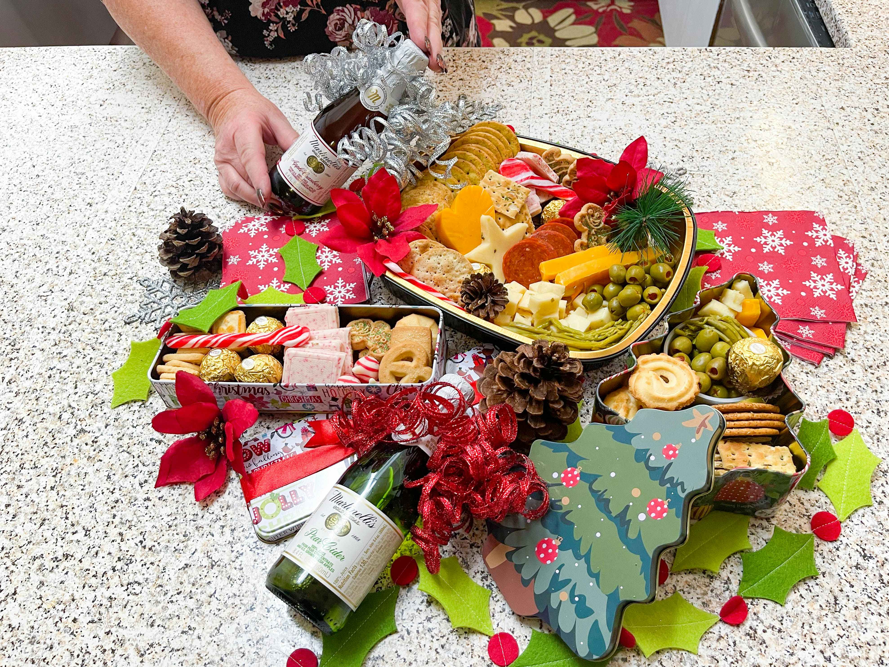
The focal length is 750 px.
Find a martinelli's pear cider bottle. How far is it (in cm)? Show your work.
Position in the image: (355, 531)
Edge pixels: (298, 611), (461, 378)
Apparent size = √((461 - 298)² + (611 - 378)²) = 284 px
True size ≈ 17.5 cm
Depth = focal length × true size / apparent size = 750 × 17.5 / 284 = 46.2 cm
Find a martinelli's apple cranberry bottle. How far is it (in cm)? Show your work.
Position in the image: (329, 128)
Edge pixels: (274, 208), (416, 46)
Apparent size = √((416 - 274)² + (208 - 46)²) = 215 px
True size ≈ 18.9 cm
Depth = focal length × true size / apparent size = 750 × 18.9 / 215 = 65.9 cm
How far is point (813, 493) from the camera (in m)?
0.533
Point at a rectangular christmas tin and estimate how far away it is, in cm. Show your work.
Position in the image: (306, 392)
Edge pixels: (159, 392), (444, 344)
Apparent size = √((444 - 159)² + (392 - 344)²) = 289 px
True size ≈ 21.5 cm
Depth = focal length × true size / apparent size = 750 × 21.5 / 289 = 55.8 cm
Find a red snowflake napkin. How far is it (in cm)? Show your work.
Position in the image: (782, 260)
Edge pixels: (699, 214), (853, 310)
Apparent size = √((853 - 699)² + (310 - 214)²) = 181 px
True size ≈ 16.2 cm
Depth = focal length × true size / apparent size = 750 × 16.2 / 181 = 67.1 cm
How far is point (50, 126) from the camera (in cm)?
85.9
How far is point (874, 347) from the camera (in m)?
0.610
